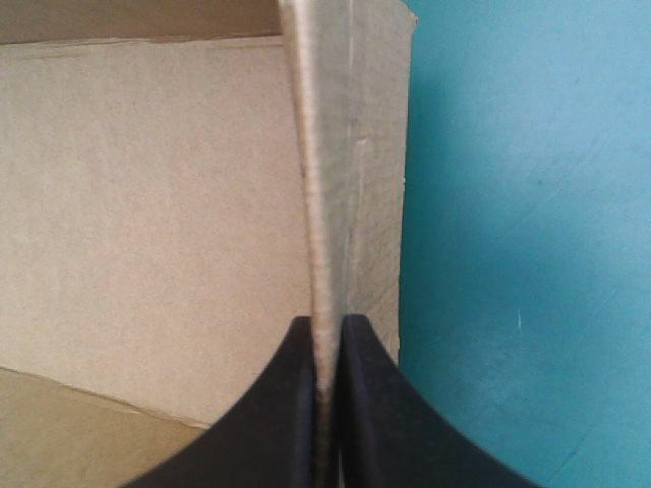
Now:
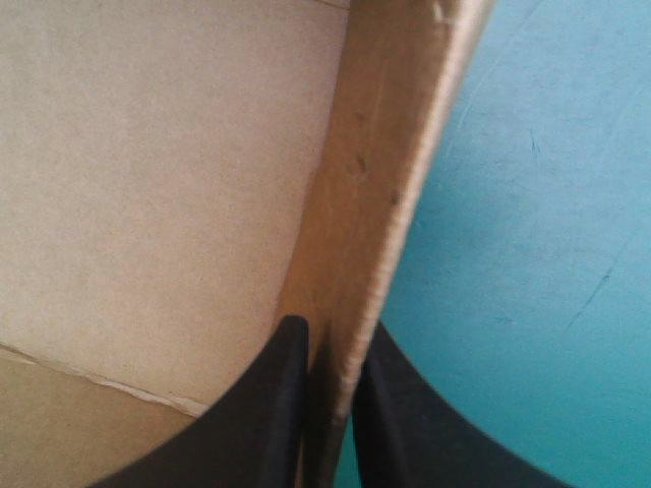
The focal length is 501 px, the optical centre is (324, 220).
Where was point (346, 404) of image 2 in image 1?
on the gripper
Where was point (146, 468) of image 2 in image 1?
on the gripper
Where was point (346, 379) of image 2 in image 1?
moved
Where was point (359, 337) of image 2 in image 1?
moved
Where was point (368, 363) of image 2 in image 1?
on the gripper
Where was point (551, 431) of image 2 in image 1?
out of view
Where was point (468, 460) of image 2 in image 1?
on the gripper
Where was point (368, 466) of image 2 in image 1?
on the gripper
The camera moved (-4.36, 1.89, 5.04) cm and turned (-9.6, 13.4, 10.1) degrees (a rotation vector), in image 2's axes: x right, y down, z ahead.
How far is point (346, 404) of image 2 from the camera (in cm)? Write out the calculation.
Match in image 1: it moves with the camera, so can't triangulate
Depth ≈ 9.6 cm
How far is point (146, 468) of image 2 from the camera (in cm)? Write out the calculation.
Match in image 1: it moves with the camera, so can't triangulate
Depth ≈ 6.2 cm
